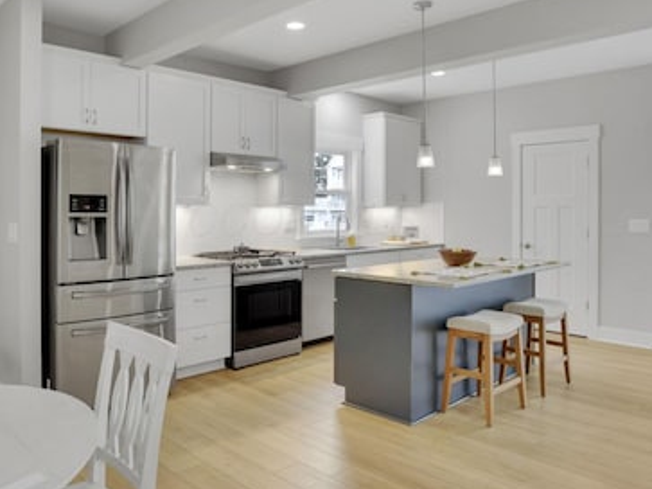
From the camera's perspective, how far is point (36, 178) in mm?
3480

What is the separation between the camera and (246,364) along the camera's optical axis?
15.7 ft

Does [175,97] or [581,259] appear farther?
[581,259]

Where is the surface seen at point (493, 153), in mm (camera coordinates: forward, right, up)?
(6512, 1875, 1032)

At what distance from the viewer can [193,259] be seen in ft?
15.8

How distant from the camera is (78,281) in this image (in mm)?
3640

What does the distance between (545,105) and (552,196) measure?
0.98m

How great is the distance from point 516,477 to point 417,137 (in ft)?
15.7

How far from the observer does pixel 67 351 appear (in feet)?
11.9

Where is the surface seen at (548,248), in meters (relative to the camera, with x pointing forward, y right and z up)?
(6.20, 2.36, -0.04)

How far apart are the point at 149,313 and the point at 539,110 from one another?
4.56 m

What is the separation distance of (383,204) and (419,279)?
10.3 feet

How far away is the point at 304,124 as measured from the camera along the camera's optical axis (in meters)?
5.57

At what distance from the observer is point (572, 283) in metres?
6.05

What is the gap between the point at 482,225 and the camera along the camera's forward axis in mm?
6698

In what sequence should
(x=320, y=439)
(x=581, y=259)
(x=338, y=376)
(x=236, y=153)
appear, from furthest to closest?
(x=581, y=259) > (x=236, y=153) > (x=338, y=376) > (x=320, y=439)

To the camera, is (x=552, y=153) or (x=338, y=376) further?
(x=552, y=153)

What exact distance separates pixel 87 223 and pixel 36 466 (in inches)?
103

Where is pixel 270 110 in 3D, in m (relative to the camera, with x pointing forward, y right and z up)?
(5.26, -0.52, 1.25)

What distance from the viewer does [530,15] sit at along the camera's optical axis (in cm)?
370

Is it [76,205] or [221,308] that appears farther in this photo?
[221,308]

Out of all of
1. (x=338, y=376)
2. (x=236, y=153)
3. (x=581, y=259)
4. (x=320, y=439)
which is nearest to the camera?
(x=320, y=439)

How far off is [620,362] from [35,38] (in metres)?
5.13
